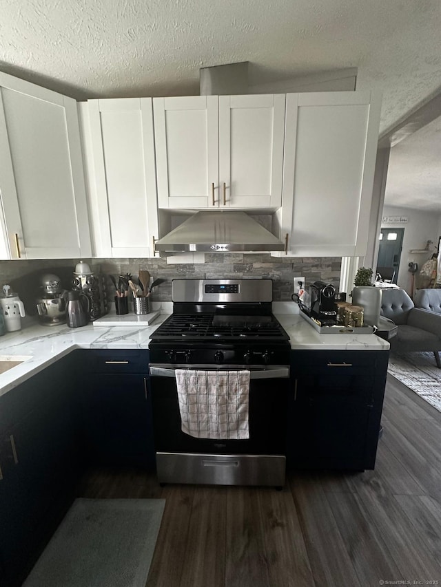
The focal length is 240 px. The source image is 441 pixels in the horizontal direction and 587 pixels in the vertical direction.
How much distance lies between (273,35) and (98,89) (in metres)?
1.17

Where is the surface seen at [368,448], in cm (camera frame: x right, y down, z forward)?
(95, 100, 157)

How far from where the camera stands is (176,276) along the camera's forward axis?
2.05 meters

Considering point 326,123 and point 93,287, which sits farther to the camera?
point 93,287

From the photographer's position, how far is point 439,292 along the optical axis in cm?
370

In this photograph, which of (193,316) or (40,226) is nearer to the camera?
(40,226)

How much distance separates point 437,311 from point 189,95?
431 centimetres

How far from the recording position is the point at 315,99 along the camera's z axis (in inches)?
58.3

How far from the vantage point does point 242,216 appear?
1.69m

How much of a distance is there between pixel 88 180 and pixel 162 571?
2.25 m

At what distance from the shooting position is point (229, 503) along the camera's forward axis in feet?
4.93

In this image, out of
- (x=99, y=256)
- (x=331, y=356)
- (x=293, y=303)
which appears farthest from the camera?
(x=293, y=303)

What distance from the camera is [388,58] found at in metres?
1.47

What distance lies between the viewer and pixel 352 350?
4.74 ft

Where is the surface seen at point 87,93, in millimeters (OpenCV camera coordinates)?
(-927, -1401, 1709)

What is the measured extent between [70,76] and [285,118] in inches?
53.6

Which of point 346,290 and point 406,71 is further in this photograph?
point 346,290

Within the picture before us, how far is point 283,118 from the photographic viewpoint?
1.50 metres

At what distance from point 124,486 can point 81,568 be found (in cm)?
42

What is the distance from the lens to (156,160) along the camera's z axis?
1584 mm

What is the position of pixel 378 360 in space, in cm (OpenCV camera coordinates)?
(94, 40, 145)

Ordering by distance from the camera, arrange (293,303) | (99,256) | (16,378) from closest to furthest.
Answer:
(16,378) < (99,256) < (293,303)

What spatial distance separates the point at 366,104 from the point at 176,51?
1.15 m
